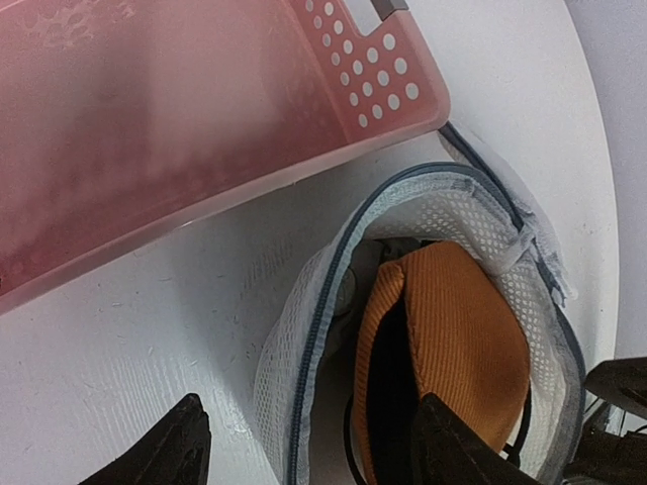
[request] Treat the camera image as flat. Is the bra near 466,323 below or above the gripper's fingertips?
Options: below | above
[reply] above
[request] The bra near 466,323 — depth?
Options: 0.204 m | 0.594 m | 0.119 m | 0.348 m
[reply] 0.119 m
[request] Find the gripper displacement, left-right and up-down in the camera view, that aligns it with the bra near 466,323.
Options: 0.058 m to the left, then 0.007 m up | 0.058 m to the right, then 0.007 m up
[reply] 0.058 m to the right, then 0.007 m up
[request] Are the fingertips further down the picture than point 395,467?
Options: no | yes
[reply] no
